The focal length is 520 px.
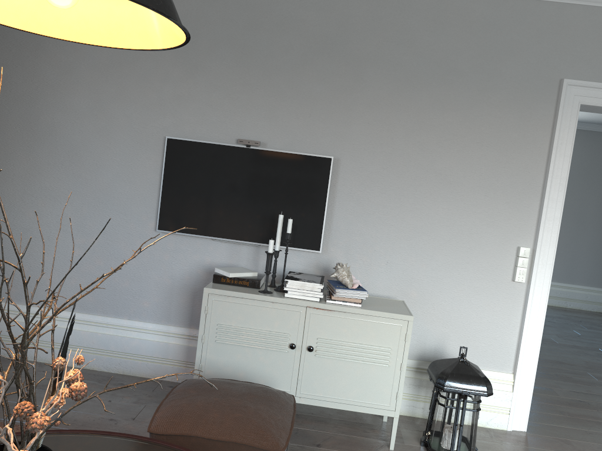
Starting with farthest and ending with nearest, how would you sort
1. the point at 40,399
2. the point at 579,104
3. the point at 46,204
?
1. the point at 46,204
2. the point at 579,104
3. the point at 40,399

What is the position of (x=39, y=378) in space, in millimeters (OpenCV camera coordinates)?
(-1607, 961, 3199)

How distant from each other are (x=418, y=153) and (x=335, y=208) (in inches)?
24.4

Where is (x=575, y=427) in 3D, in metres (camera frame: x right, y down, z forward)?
(1.82, 1.37, 3.46)

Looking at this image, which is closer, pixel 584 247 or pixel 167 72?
pixel 167 72

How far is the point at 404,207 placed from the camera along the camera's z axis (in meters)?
3.27

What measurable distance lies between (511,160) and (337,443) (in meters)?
1.96

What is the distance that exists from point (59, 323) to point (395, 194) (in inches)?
92.4

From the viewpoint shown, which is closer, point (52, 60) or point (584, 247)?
point (52, 60)

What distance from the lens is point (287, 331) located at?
2841 millimetres

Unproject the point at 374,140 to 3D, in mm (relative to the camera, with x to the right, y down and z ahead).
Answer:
(456, -508, 3249)

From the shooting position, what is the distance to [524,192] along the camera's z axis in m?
3.22

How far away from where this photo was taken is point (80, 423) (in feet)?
8.94

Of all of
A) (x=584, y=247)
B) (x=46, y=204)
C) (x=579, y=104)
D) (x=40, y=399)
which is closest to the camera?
(x=40, y=399)

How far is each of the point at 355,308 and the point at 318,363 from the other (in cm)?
36

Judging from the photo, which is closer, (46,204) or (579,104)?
(579,104)

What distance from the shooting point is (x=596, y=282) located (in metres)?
7.80

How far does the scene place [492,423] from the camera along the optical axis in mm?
3291

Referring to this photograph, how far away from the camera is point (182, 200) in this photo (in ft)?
10.9

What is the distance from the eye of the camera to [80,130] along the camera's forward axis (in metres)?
3.36

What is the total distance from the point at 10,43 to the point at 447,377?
335 centimetres

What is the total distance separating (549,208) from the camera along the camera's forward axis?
3190 mm

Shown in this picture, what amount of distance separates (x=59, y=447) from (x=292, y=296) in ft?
4.81
